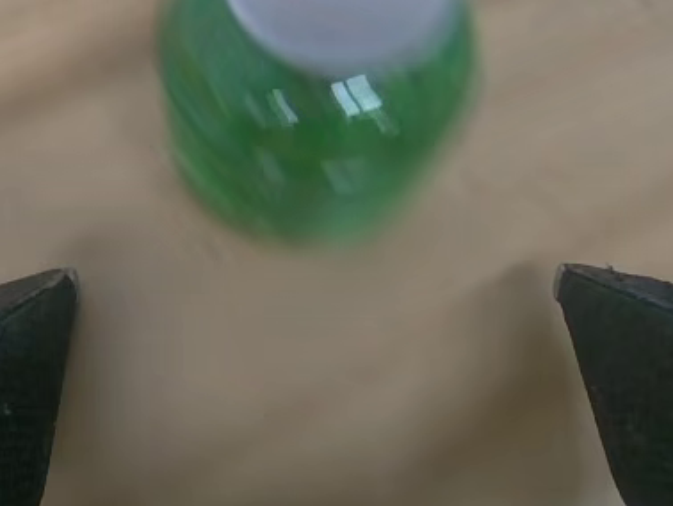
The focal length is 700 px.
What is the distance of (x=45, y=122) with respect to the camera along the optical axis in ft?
0.37

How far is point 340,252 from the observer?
0.366ft

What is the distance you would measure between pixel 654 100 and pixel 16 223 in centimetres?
11.2

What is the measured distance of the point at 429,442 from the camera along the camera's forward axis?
0.340ft

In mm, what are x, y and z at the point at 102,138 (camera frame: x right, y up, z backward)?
(-38, 19, -111)

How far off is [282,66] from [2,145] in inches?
2.30

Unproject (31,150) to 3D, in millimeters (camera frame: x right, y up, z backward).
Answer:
(-50, 17, -109)

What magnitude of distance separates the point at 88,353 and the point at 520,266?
0.225 ft

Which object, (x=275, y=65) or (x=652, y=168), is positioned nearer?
(x=275, y=65)

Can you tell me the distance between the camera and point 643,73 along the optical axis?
13.2 cm

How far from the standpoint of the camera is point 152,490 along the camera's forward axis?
9.5 centimetres

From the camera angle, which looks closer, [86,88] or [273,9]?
[273,9]

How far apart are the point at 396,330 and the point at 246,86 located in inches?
1.85

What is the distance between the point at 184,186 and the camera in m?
0.11

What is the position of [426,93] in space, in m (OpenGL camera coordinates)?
(0.011, 0.020, -0.087)

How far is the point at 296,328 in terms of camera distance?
10.7 centimetres

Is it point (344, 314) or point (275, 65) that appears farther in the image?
point (344, 314)

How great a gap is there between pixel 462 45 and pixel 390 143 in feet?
0.06

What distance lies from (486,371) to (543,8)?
0.07 meters

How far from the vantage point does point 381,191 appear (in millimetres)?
100

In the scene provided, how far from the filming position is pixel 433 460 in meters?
0.10
